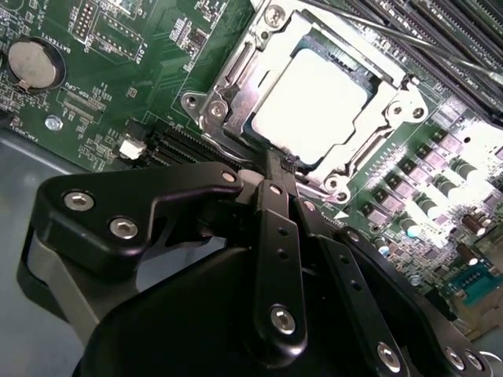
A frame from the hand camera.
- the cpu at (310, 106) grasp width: 44 millimeters
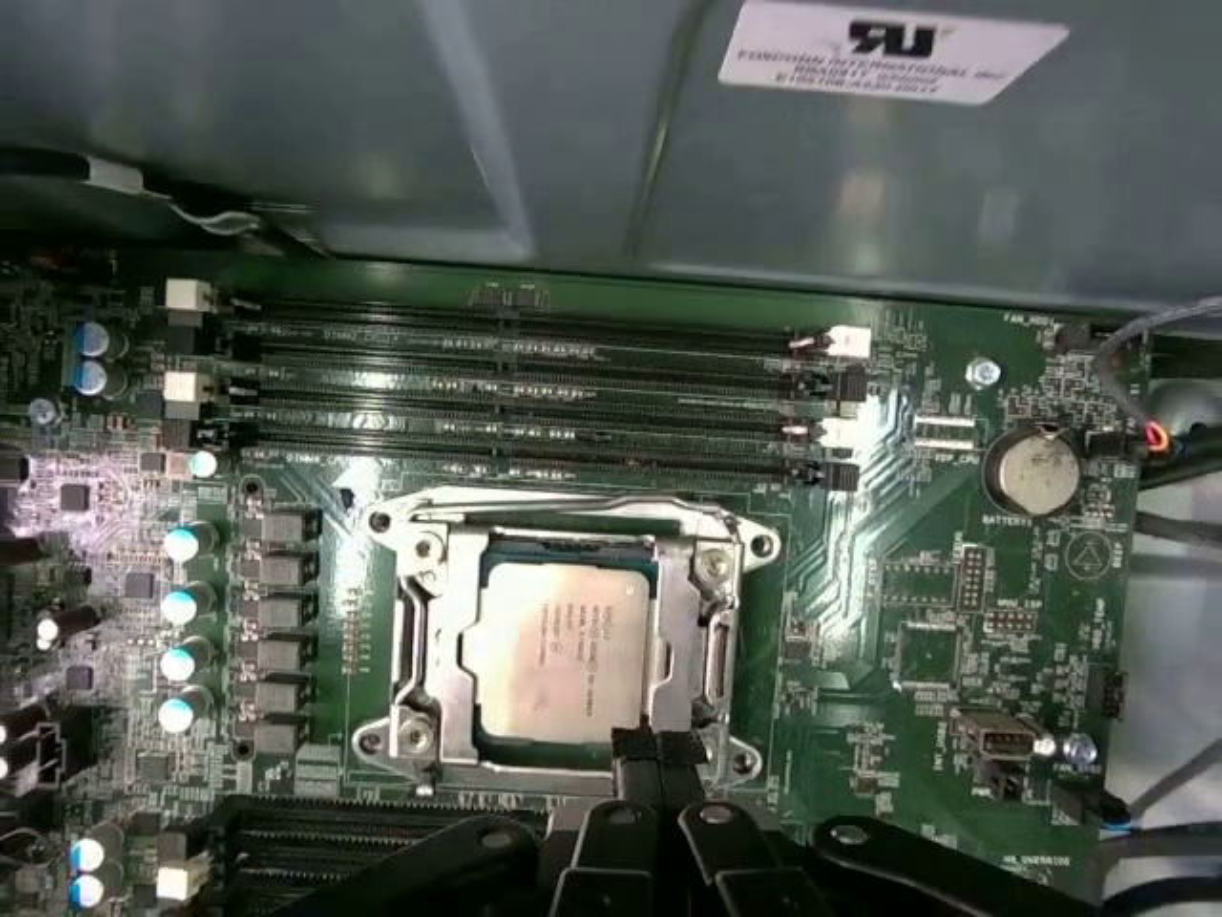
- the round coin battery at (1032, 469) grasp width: 23 millimeters
